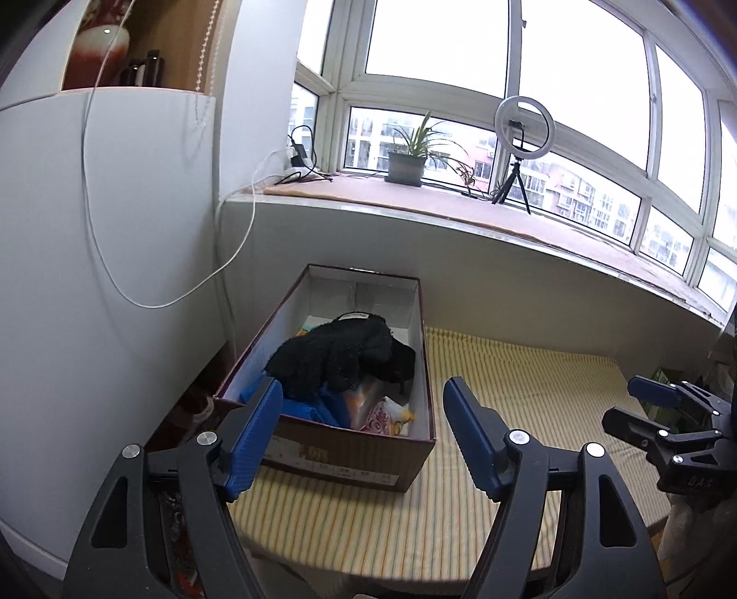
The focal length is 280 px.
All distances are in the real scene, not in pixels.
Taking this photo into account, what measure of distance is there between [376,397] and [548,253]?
364mm

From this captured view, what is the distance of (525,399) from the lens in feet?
1.202

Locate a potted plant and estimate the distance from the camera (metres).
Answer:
[408,161], 0.921 metres

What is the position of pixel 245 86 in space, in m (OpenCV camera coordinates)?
(-0.225, -0.422, 0.388)

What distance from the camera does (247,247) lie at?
48.4cm

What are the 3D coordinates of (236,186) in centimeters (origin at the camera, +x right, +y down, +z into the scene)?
(-24.8, -23.5, 48.1)

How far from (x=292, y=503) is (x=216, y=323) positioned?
0.424 metres

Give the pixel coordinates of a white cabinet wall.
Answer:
[89, 255]

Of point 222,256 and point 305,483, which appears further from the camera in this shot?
point 222,256

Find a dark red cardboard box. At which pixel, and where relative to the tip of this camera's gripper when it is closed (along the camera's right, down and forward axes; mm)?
(350, 466), offset (-11, 108, 95)

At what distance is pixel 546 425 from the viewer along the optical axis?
32.1 centimetres

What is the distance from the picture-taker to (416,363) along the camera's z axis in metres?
0.324

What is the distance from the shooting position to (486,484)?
0.064 metres

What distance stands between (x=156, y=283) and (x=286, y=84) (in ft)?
1.840

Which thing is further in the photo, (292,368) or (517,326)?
(517,326)

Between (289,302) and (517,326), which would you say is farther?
(517,326)

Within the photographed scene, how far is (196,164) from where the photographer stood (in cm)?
36.3

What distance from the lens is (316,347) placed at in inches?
10.88

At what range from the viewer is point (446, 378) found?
0.403 meters

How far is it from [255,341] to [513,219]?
0.704 metres

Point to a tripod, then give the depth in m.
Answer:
(517,170), 0.854 m

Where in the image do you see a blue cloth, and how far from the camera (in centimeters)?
[300,408], 23.6 centimeters
